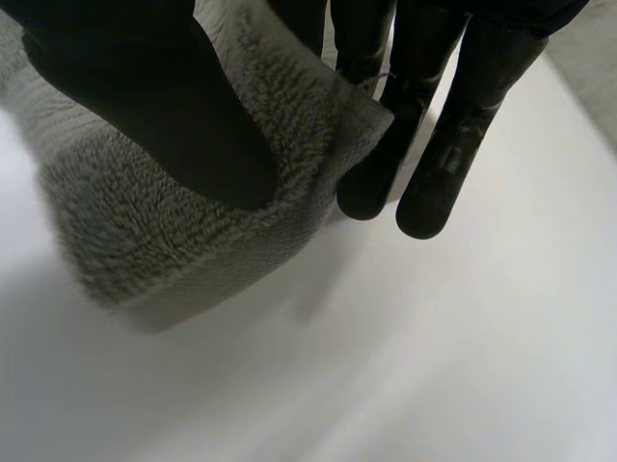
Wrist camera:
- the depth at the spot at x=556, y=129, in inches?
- 18.8 inches.
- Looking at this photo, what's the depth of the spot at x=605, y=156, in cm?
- 50.6 centimeters.
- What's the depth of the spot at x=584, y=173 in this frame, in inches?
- 18.5 inches.
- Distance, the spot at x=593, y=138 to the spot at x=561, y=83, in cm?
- 8.8 centimeters.
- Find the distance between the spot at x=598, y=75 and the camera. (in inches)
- 20.1 inches.
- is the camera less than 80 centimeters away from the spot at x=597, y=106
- Yes.
